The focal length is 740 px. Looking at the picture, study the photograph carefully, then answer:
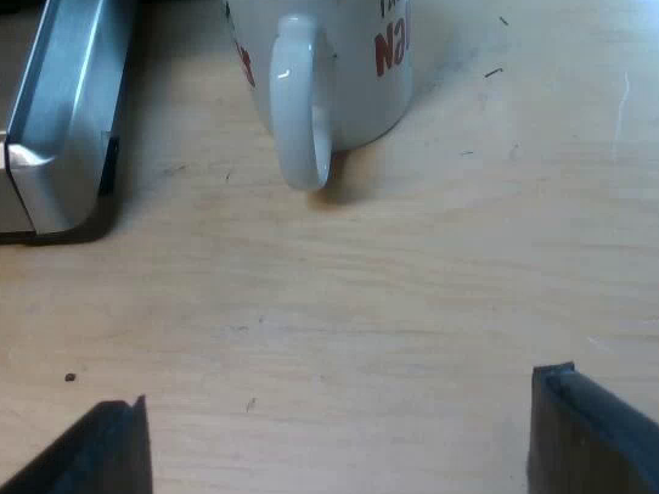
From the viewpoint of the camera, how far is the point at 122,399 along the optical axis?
0.296 meters

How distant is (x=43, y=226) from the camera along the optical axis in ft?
1.060

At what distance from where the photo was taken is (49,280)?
1.089ft

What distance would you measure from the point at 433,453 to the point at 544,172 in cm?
13.5

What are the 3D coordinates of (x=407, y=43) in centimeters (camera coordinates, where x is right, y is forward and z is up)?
(3.4, 32.7, 8.8)

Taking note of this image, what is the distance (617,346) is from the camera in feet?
0.921

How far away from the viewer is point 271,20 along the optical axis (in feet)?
0.933

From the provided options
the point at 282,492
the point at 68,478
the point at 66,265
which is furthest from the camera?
the point at 66,265

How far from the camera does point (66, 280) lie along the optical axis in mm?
331

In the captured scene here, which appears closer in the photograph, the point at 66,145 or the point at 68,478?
the point at 68,478

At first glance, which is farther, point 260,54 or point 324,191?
point 324,191

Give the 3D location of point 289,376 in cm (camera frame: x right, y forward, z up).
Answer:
(-1.6, 29.2, -5.1)

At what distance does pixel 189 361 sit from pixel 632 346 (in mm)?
172

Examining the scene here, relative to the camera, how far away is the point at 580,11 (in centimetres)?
37.7

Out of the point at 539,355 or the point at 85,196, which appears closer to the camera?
the point at 539,355

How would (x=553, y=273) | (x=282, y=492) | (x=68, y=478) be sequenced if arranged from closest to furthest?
(x=68, y=478) < (x=282, y=492) < (x=553, y=273)

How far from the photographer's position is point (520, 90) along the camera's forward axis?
354 mm

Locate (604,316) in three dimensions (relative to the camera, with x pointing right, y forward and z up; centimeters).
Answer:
(10.6, 28.8, -2.7)

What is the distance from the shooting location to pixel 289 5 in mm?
277

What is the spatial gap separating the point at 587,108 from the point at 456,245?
9.4 centimetres

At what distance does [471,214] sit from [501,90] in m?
0.072

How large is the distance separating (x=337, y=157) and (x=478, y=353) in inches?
4.53

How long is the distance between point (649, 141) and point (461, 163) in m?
0.081
